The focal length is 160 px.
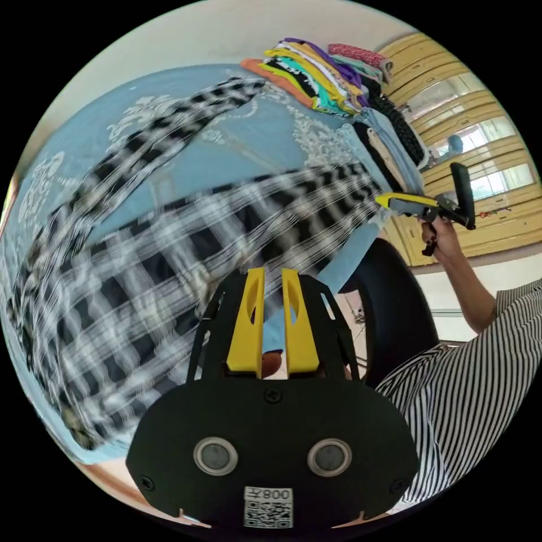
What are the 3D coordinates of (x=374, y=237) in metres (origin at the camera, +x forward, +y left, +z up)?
(0.413, -0.307, 0.115)

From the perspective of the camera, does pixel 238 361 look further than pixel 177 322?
No

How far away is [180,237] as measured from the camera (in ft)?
0.727

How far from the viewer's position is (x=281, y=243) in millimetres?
277

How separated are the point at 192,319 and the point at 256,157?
0.349m

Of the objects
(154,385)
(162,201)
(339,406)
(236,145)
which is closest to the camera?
(339,406)

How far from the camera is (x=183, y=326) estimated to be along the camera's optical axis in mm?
205

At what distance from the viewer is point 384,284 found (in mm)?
386

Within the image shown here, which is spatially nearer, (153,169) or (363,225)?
(153,169)

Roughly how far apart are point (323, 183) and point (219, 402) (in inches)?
17.04

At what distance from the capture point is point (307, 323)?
3.11 inches

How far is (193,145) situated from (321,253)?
0.355 meters

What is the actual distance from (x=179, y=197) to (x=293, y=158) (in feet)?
0.939

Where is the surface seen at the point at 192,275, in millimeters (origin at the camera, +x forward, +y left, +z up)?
(223, 122, 0)

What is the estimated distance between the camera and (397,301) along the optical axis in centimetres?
35.5

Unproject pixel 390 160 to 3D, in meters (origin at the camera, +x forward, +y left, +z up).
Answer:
(0.390, -0.437, 0.426)

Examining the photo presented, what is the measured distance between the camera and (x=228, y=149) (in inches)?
10.71

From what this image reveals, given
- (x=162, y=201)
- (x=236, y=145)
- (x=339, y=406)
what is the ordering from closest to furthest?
1. (x=339, y=406)
2. (x=162, y=201)
3. (x=236, y=145)

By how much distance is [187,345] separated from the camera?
0.201m

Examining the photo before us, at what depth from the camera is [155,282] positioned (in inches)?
7.90

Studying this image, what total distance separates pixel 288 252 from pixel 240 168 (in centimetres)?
20.1

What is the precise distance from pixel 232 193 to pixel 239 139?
0.173 meters
